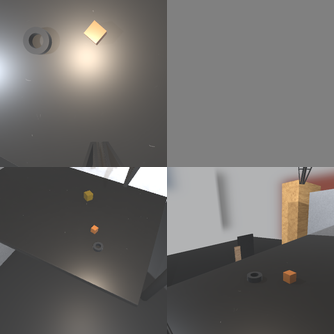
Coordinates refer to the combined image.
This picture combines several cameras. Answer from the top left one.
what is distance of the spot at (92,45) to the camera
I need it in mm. 393 millimeters
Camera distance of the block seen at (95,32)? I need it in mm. 357 millimeters
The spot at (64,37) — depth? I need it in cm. 39.9 centimeters
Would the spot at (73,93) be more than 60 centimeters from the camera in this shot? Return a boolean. false
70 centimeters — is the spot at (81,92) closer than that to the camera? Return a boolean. true
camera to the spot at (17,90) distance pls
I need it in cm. 42.7 centimeters
